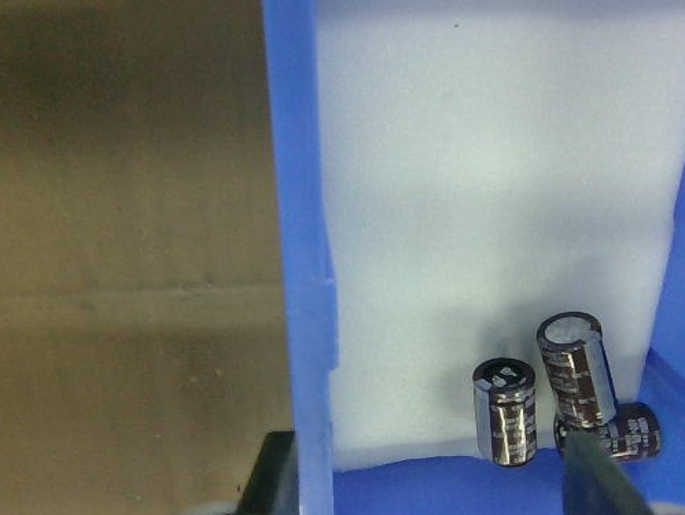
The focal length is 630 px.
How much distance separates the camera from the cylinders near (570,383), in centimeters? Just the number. 31.3
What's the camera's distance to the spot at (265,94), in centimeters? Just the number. 28.1
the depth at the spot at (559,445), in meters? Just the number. 0.348
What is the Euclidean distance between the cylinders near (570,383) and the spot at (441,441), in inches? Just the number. 3.4
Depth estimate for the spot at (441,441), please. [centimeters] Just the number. 36.2
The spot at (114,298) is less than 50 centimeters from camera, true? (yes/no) Yes
